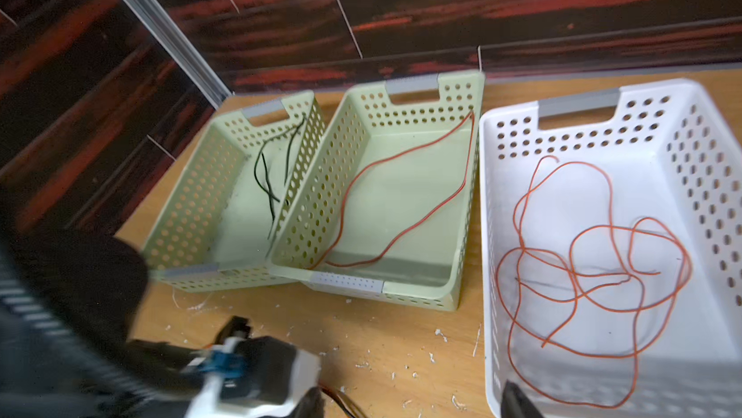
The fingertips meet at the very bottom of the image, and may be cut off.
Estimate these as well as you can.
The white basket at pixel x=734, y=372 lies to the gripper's right.
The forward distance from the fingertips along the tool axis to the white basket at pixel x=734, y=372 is 3.9 in.
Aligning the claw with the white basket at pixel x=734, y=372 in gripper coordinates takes 10.2 in right and 4.5 in down.
